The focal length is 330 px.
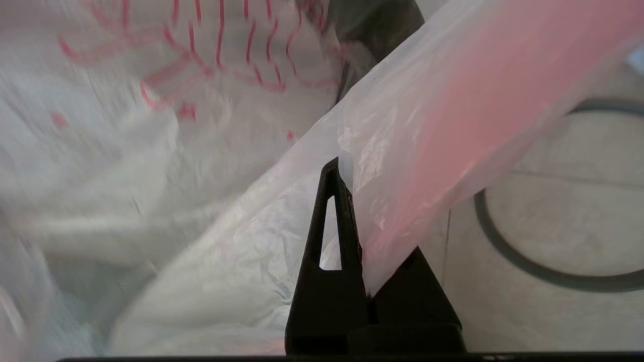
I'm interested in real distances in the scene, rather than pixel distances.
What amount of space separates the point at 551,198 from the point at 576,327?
0.203 m

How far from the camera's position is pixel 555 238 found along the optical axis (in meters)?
0.436

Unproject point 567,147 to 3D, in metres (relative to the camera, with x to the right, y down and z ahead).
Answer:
(0.303, -0.042, 0.394)

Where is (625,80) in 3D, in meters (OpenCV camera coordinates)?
(0.329, -0.111, 0.346)

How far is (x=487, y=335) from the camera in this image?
54.0 cm

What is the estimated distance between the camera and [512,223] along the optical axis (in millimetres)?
460

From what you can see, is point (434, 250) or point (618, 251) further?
point (434, 250)

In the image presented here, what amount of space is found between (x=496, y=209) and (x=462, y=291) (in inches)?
6.45

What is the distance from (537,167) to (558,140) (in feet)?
0.135

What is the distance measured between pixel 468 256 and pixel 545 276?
0.106 meters

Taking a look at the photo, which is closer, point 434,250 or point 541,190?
point 541,190

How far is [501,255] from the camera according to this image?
1.587 ft

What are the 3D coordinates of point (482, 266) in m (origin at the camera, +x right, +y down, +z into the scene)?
(0.252, 0.134, 0.506)

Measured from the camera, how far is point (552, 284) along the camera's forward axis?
1.497 ft

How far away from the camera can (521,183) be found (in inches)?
17.17

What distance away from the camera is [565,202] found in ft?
1.363

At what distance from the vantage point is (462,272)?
0.528m

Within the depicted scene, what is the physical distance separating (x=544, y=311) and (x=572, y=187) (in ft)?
0.663

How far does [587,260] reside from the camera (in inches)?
16.68

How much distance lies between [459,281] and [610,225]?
0.732ft
